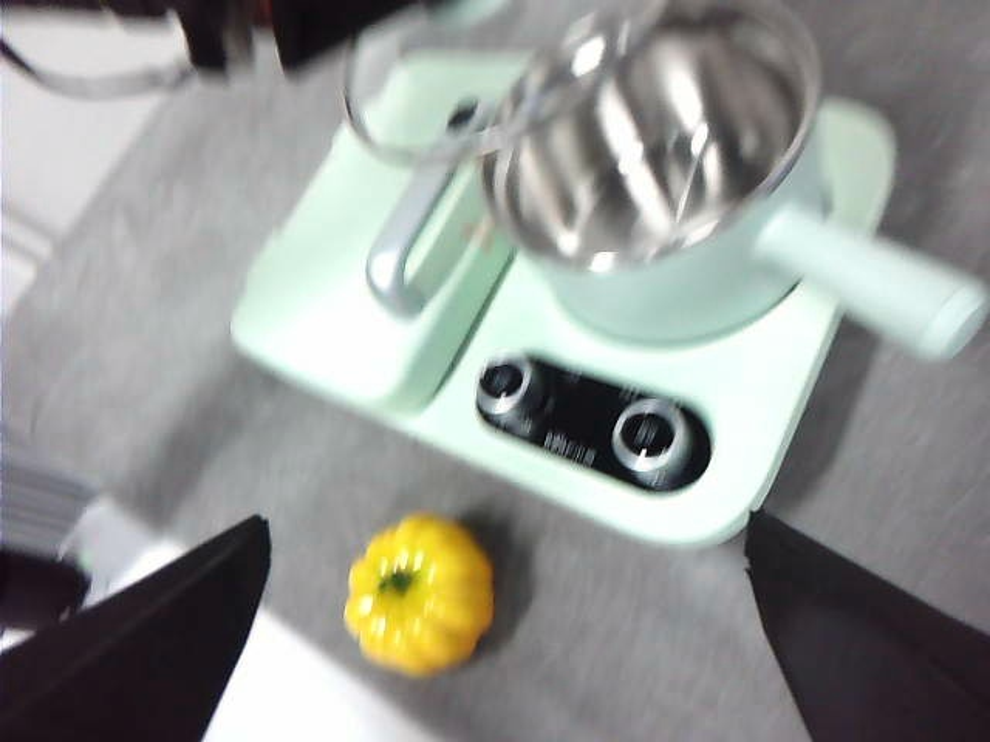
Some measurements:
lens-to-knob at (652,433) distance (mm): 322
the knob at (652,433) horizontal offset from tool tip (mm): 66 to the right
